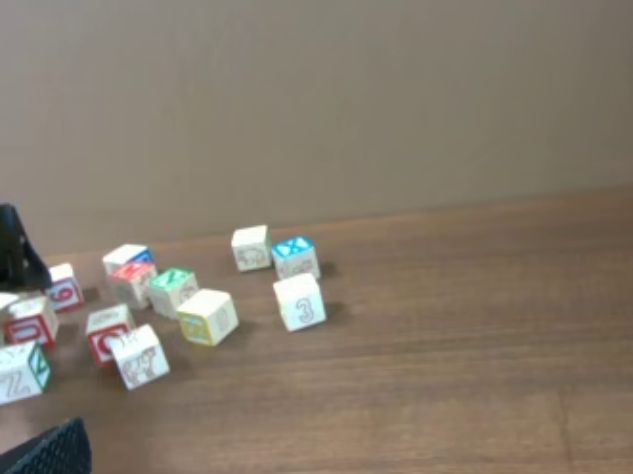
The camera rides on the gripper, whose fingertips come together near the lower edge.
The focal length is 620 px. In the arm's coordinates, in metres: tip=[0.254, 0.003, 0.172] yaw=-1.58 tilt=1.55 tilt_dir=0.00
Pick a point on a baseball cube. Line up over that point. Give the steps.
Baseball cube: at (209, 310)
Going straight down, the gripper lands: below the image
Gap right in the image ≈ -0.159 m
Gap up in the image ≈ 0.319 m
Image right, in the arm's axes = (cos(yaw), sin(yaw)) = (cos(-1.58), sin(-1.58)) = (-0.009, -1.000)
Image up, in the arm's axes = (-sin(yaw), cos(yaw)) = (1.000, -0.009)
Move = gap right · image right + gap up · image up = -0.159 · (-0.009, -1.000) + 0.319 · (1.000, -0.009) = (0.320, 0.156) m
Target = tip + move = (0.254, 0.003) + (0.320, 0.156) = (0.574, 0.159) m
Distance to move = √(0.320² + 0.156²) = 0.356 m
Already lined up (within 0.02 m)? 0.356 ≥ 0.02, so no
